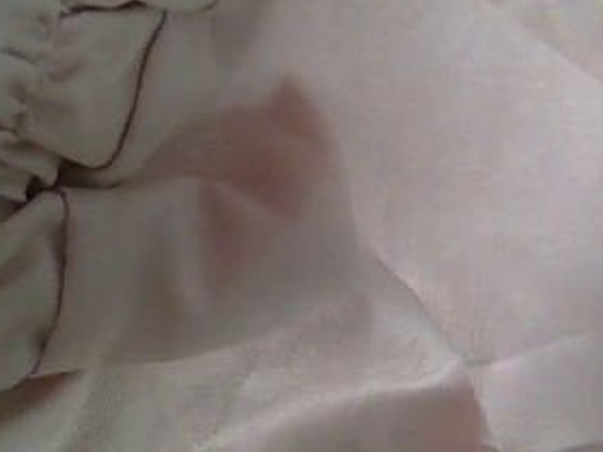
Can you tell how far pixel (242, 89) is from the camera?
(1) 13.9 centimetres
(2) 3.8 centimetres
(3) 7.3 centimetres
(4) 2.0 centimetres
1
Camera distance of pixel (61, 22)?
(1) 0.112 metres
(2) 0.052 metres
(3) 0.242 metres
1
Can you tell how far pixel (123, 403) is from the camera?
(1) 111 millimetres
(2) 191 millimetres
1
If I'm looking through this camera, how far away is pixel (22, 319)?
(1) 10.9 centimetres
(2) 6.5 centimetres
1
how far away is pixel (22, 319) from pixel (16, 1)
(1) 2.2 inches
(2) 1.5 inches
2
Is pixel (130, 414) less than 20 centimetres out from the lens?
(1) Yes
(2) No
1
